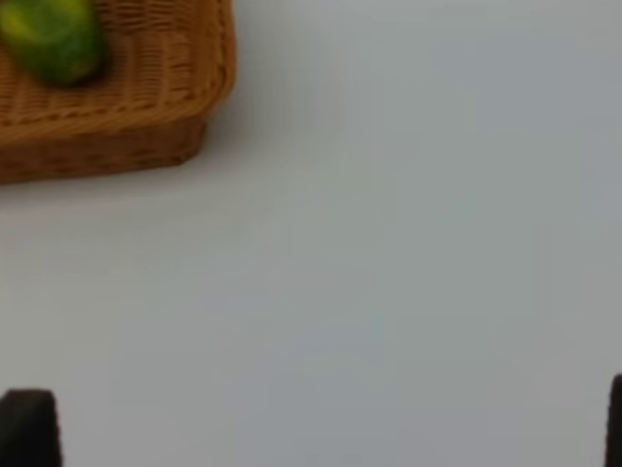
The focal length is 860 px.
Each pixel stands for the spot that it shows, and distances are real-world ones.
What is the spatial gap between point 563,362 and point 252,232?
0.604 feet

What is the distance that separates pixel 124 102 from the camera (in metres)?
0.576

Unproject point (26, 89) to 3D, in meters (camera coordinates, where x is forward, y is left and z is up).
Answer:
(0.591, 0.195, 0.098)

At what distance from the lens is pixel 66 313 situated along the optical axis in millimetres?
469

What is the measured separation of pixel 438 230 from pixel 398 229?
0.023m

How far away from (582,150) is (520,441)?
0.667ft

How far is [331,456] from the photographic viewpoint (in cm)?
40.2

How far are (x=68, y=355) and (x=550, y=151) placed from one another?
11.92 inches

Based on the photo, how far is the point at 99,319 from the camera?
1.525ft

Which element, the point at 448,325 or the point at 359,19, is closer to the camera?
the point at 448,325

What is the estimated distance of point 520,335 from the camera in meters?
0.439

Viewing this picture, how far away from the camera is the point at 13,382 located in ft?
1.449

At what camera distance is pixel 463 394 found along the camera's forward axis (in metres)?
0.419

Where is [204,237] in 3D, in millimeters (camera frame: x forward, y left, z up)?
(499, 61, -2)

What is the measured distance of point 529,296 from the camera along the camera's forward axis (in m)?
0.454

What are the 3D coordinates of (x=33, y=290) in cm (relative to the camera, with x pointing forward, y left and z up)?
(48.2, 15.4, -3.2)

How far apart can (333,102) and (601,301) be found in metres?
0.218

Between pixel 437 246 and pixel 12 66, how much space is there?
13.13 inches

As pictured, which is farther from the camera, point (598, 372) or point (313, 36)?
point (313, 36)

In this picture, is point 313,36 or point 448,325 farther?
point 313,36

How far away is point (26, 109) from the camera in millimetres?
577
